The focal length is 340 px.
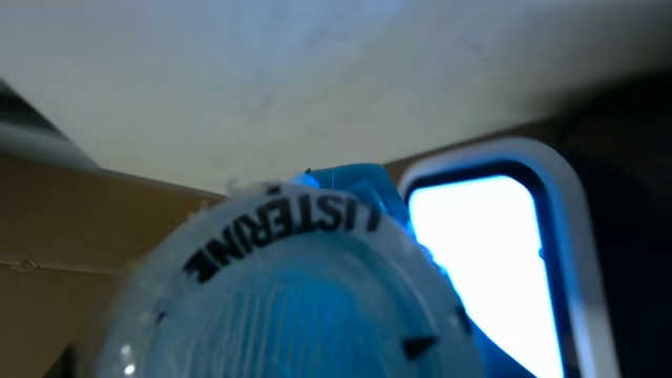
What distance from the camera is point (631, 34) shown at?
0.442 ft

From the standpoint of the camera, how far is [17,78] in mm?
313

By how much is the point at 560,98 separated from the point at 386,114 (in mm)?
104

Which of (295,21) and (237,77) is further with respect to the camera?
(237,77)

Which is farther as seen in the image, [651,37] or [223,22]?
[223,22]

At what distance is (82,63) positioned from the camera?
0.255 m

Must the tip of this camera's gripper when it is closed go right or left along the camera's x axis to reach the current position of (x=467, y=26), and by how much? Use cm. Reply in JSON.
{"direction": "right", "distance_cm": 5.9}

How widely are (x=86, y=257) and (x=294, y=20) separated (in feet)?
2.649

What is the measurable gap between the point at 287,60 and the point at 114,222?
0.753 m

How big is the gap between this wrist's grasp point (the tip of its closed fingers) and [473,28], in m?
0.132

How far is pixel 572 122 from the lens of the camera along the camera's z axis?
0.191 meters

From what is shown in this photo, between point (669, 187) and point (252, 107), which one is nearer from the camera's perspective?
point (669, 187)

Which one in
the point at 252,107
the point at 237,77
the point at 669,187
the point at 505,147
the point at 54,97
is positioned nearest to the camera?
the point at 505,147

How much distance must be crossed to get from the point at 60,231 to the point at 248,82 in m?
0.735

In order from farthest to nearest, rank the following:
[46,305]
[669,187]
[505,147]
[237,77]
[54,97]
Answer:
1. [46,305]
2. [54,97]
3. [237,77]
4. [669,187]
5. [505,147]

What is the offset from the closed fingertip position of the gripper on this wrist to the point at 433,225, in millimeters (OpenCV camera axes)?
(44, -18, 55)

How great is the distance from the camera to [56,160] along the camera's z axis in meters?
0.731

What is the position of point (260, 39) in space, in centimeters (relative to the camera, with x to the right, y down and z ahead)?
(-3.9, -8.0, 18.4)

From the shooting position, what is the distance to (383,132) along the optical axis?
0.902 feet

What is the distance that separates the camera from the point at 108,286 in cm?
74.9

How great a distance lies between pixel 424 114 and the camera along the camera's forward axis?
23.2 centimetres

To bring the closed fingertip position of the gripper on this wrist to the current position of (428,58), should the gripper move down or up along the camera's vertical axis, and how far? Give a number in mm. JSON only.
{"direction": "up", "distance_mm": 100}

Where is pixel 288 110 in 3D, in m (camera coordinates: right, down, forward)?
(-0.035, -0.060, 0.268)

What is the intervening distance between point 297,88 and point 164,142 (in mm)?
279

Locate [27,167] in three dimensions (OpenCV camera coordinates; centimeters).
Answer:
(-64.0, -4.2, 70.8)

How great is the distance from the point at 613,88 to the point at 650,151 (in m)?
0.037

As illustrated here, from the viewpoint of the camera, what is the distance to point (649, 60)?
0.146 meters
